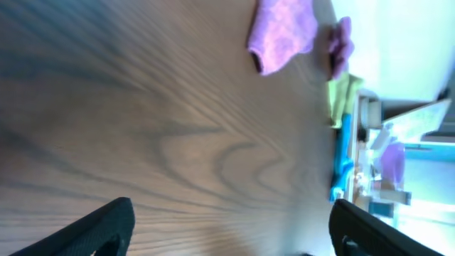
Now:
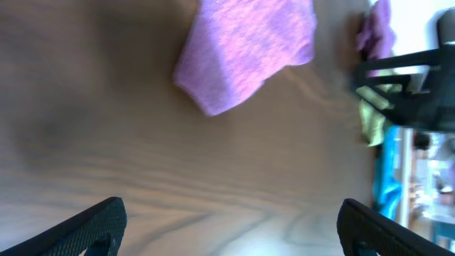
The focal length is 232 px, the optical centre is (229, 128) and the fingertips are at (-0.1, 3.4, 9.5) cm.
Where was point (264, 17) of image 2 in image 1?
[294, 15]
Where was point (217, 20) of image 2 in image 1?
[272, 12]
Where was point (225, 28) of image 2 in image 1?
[276, 18]
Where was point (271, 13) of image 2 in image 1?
[297, 13]
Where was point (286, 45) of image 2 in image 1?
[305, 35]
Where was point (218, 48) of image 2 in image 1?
[272, 30]
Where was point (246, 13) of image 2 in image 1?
[285, 11]
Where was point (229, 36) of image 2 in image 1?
[278, 23]
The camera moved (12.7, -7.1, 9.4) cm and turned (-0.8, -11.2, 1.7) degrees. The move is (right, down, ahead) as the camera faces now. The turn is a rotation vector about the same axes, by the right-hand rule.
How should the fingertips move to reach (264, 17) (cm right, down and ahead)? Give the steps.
Same point in image 1: (294, 15)
Lens distortion: small
Without the rotation = (294, 15) rotated by (0.8, 11.2, -1.7) degrees = (343, -1)
Parallax in x = 343 − 264 = 79 px
Pixels from centre = 343 − 229 = 114 px
Depth = (focal length × move right − pixels from centre × move ahead) / parallax = (232 × 12.7 − 114 × 9.4) / 79 = (2946.4 − 1071.6) / 79 = 1874.8 / 79 = 23.7 cm
Right of the camera ≈ 3.7 cm
Down from the camera ≈ -11.5 cm
Offset = (right, down, depth) − fingertips = (3.7, -11.5, 23.7) − (-0.1, 3.4, 9.5) = (3.8, -14.9, 14.2) cm
Between the fingers? no
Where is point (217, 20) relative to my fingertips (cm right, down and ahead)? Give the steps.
Same point in image 1: (272, 12)
Lens distortion: small
Without the rotation = (272, 12) rotated by (0.8, 11.2, -1.7) degrees = (318, -1)
Parallax in x = 318 − 217 = 101 px
Pixels from centre = 318 − 229 = 89 px
Depth = (focal length × move right − pixels from centre × move ahead) / parallax = (232 × 12.7 − 89 × 9.4) / 101 = (2946.4 − 836.6) / 101 = 2109.8 / 101 = 20.9 cm
Right of the camera = (x − centre x) × depth / focal length = (217 − 229) × 20.9 / 232 = -1.1 cm
Down from the camera = (y − centre y) × depth / focal length = (20 − 128) × 20.9 / 232 = -9.7 cm
Offset = (right, down, depth) − fingertips = (-1.1, -9.7, 20.9) − (-0.1, 3.4, 9.5) = (-1.0, -13.1, 11.4) cm
Between the fingers? no
